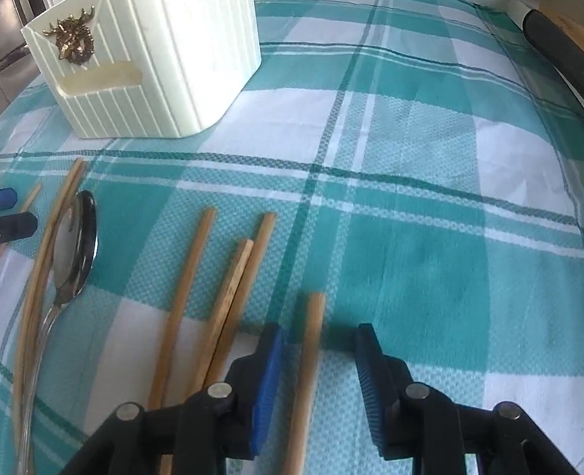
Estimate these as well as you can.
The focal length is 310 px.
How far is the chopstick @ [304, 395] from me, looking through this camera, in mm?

Roughly 110 mm.

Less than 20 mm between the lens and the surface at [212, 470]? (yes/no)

No.

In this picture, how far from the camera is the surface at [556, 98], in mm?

Roughly 212 mm.

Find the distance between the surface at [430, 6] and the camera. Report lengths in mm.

Roughly 346 mm.

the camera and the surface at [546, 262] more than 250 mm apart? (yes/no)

No.

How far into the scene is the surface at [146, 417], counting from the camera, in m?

Roughly 0.07 m.

